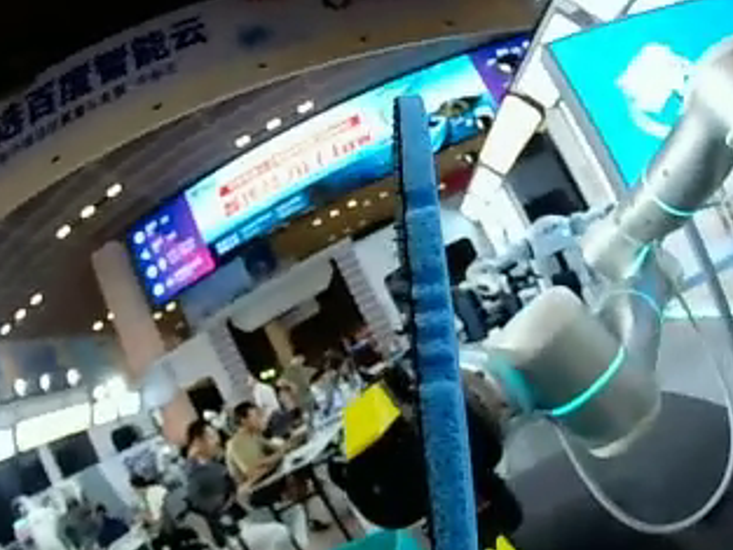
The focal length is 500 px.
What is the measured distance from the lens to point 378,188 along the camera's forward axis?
648.4cm

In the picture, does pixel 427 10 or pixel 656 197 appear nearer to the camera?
pixel 656 197

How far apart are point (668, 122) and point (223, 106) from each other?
5.060 meters

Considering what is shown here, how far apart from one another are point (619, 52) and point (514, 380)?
4.988 ft

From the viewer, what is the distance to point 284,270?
6.547 meters

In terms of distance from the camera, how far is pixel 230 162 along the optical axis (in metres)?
6.499

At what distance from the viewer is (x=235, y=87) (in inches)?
185.30

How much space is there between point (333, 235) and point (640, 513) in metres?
6.145

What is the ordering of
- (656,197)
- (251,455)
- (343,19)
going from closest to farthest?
1. (656,197)
2. (251,455)
3. (343,19)

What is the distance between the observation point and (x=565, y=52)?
150.0 cm

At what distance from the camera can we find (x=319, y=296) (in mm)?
6530

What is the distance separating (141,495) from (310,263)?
11.813ft

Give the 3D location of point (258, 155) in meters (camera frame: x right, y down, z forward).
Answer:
(-1.475, -1.613, 6.441)

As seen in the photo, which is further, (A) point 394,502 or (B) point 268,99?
(B) point 268,99

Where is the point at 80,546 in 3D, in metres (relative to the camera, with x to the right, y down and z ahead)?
(-3.118, 2.504, 3.923)

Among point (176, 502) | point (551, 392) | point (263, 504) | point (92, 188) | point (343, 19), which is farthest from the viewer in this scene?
point (92, 188)

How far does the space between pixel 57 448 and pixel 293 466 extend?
163.06 inches

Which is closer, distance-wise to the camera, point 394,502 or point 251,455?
point 394,502

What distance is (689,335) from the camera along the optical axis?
3.258 m

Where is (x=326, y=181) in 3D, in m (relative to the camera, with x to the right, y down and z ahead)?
(-0.538, -1.210, 6.343)

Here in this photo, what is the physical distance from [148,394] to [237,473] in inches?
143.76

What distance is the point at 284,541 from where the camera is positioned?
9.544 feet

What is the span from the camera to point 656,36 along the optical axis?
1408 mm
